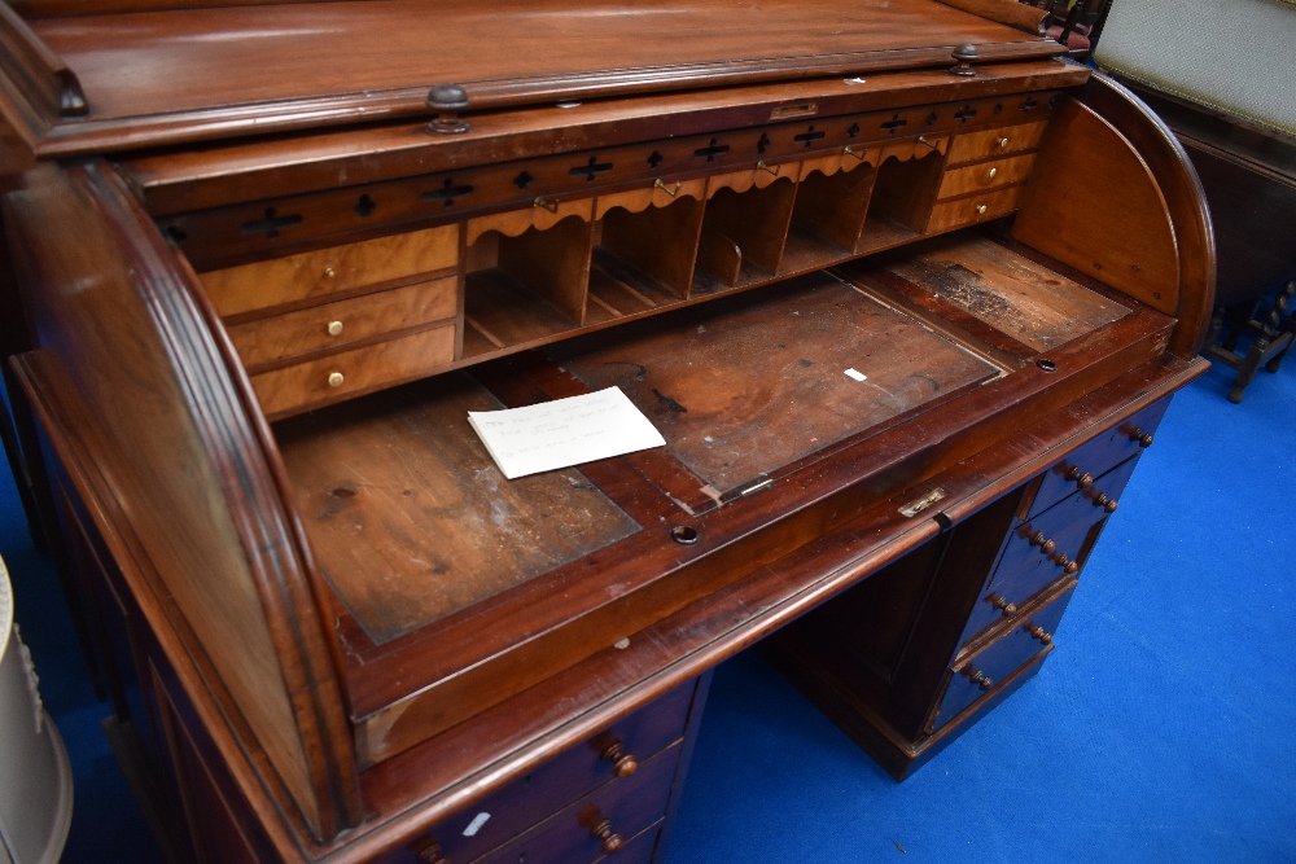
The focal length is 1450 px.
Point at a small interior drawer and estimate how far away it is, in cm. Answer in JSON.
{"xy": [333, 271], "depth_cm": 145.3}
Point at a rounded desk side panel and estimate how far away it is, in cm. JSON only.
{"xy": [1124, 209], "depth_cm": 216.5}
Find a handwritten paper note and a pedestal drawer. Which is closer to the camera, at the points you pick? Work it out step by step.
Handwritten paper note: pixel (564, 432), depth ≈ 168.0 cm
Pedestal drawer: pixel (1095, 459), depth ≈ 216.1 cm
Compare the depths: 168.0 < 216.1
Answer: handwritten paper note
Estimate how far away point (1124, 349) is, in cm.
206.8
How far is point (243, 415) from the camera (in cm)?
121.1
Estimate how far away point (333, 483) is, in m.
1.568
